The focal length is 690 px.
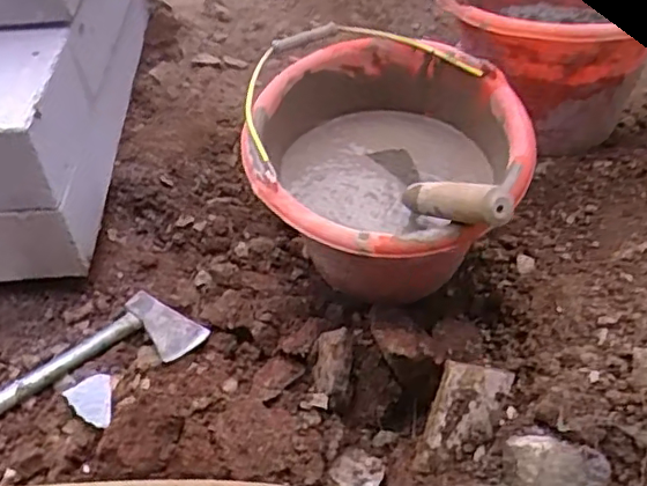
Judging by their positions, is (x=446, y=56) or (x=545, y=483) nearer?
(x=545, y=483)

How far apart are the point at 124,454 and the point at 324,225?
27.0 centimetres

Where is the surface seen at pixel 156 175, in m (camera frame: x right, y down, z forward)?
(-0.212, -0.086, 0.876)

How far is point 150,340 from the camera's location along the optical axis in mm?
722

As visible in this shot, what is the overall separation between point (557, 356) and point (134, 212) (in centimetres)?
50.9

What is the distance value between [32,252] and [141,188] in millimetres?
162

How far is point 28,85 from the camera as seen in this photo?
666 millimetres

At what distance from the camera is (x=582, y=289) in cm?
70.1

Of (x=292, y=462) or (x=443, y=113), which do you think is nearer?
(x=292, y=462)

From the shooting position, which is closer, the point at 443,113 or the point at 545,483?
the point at 545,483

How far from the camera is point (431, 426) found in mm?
653

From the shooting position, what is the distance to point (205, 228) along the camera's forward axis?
82.2cm

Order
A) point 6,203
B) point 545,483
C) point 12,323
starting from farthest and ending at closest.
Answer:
point 12,323
point 6,203
point 545,483

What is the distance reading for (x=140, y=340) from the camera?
72.3 cm

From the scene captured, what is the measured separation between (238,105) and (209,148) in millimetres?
67

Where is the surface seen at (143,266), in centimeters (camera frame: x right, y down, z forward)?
(-20.6, 2.7, 79.2)

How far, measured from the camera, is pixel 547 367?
65.3 centimetres

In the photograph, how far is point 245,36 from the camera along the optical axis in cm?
102.6

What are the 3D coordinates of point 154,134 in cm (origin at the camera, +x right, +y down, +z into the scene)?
(-22.0, -14.0, 89.9)

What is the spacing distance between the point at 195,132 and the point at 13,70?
279mm

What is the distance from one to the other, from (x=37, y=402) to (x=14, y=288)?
0.14 m

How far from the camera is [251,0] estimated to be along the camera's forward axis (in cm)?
106.9

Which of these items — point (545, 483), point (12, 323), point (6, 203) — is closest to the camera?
point (545, 483)
